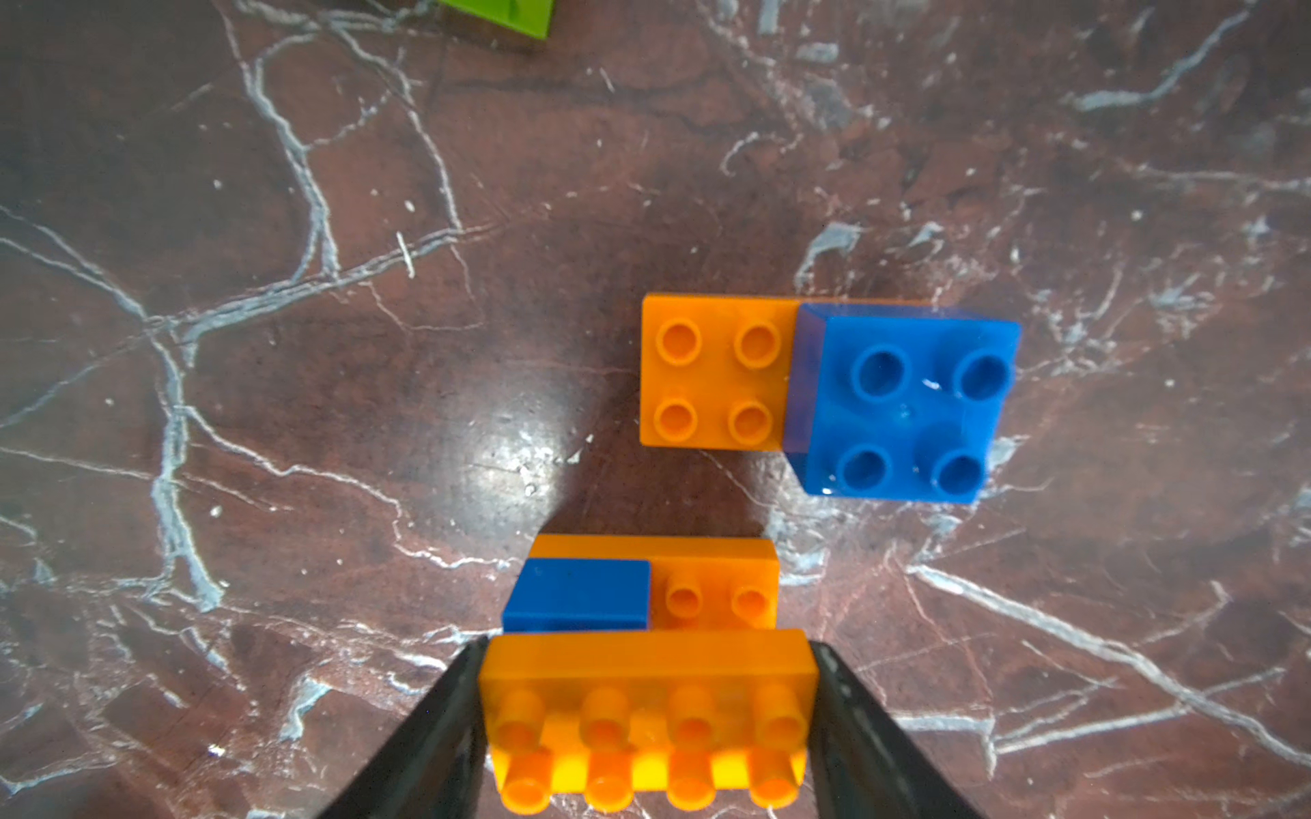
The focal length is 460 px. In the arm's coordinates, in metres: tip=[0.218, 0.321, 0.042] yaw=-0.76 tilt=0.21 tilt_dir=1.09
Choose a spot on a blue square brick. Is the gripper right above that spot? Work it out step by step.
Blue square brick: at (830, 397)
Spot straight below the gripper: (647, 664)
Offset right in the picture ≈ 0.032 m
Offset up in the picture ≈ 0.054 m
Picture right, in the arm's axes = (cos(yaw), sin(yaw)) = (cos(-0.76), sin(-0.76)) = (0.725, -0.689)
Picture up, in the arm's axes = (-sin(yaw), cos(yaw)) = (0.689, 0.725)
Move = offset right × picture right + offset up × picture up = 0.032 × (0.725, -0.689) + 0.054 × (0.689, 0.725) = (0.060, 0.017) m
Goal = tip + move = (0.218, 0.321) + (0.060, 0.017) = (0.278, 0.338) m
Distance to move = √(0.060² + 0.017²) = 0.062 m
Lined up (within 0.02 m)? 0.062 ≥ 0.02, so no
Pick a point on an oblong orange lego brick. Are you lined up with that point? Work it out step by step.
Oblong orange lego brick: at (642, 656)
Spot straight below the gripper: (647, 664)
Offset right in the picture ≈ -0.001 m
Offset up in the picture ≈ 0.008 m
Picture right, in the arm's axes = (cos(yaw), sin(yaw)) = (cos(-0.76), sin(-0.76)) = (0.725, -0.689)
Picture up, in the arm's axes = (-sin(yaw), cos(yaw)) = (0.689, 0.725)
Move = offset right × picture right + offset up × picture up = -0.001 × (0.725, -0.689) + 0.008 × (0.689, 0.725) = (0.005, 0.006) m
Goal = tip + move = (0.218, 0.321) + (0.005, 0.006) = (0.223, 0.327) m
Distance to move = √(0.005² + 0.006²) = 0.008 m
Lined up (within 0.02 m)? 0.008 < 0.02, so yes
